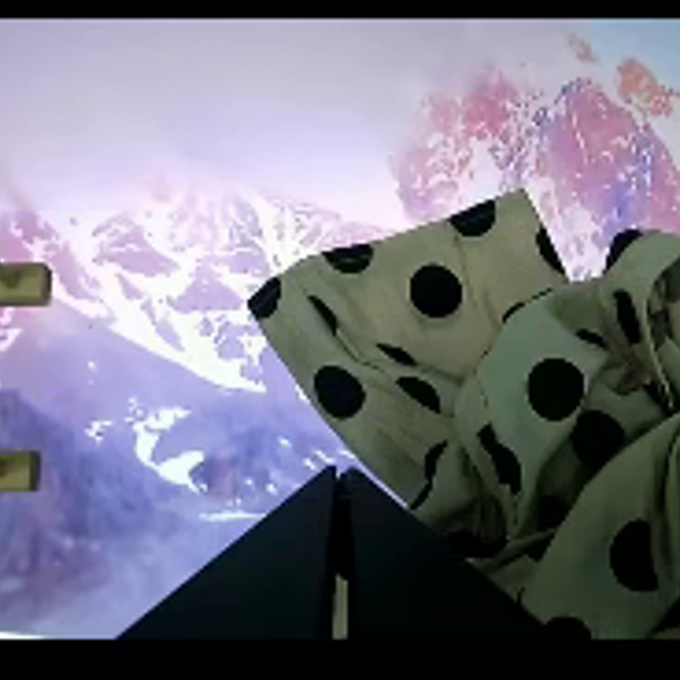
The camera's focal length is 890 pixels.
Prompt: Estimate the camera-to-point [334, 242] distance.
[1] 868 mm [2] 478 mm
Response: 2

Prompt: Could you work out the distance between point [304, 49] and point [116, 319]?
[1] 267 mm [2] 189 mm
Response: 2

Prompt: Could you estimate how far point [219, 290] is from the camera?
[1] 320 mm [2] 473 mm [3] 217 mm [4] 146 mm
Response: 2

